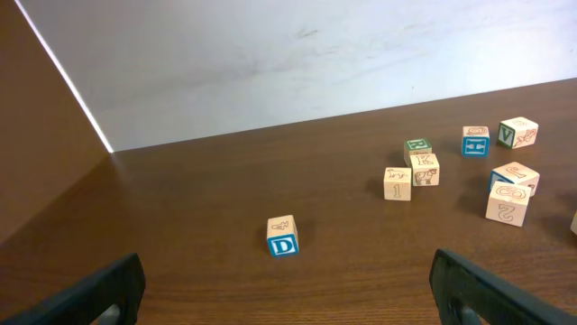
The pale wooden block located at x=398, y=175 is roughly 3.0 centimeters across.
